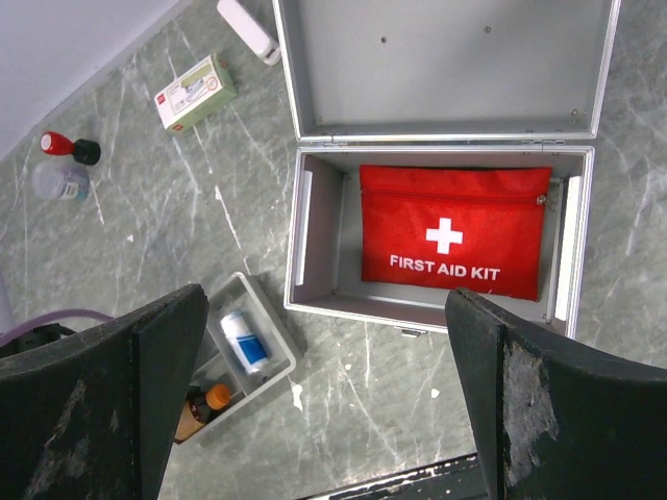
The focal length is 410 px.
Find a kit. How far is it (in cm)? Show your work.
Pixel: (477, 85)
Edges: (296, 168), (592, 168)
Apparent size = 592 − 296 = 296 px
True size ≈ 25.2 cm
Depth = focal length × true size / apparent size = 410 × 25.2 / 296 = 34.9 cm
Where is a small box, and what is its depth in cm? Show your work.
Pixel: (198, 93)
Edges: (160, 118), (227, 72)
Apparent size = √((227 − 160)² + (118 − 72)²) = 81 px
True size ≈ 11.7 cm
Depth = focal length × true size / apparent size = 410 × 11.7 / 81 = 59.2 cm
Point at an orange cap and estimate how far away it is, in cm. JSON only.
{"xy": [219, 396], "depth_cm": 52.9}
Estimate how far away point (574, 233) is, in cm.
31.4
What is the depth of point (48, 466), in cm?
6.9
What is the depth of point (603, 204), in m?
0.41
